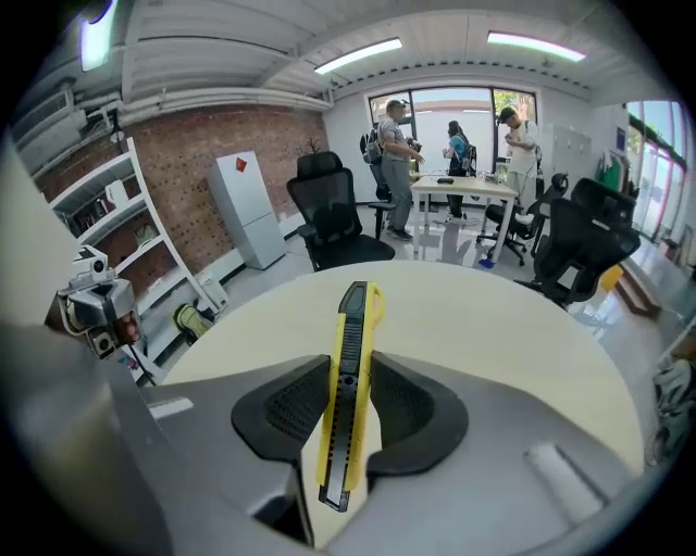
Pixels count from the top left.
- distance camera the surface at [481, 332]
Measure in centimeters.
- 25.0 cm
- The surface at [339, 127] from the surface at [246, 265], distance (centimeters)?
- 383.6 cm
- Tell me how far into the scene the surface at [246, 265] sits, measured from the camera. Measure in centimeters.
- 250.6 cm
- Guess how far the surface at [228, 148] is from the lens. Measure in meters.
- 1.797 m
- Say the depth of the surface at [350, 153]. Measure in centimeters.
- 353.4 cm
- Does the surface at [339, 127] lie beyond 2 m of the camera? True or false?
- True
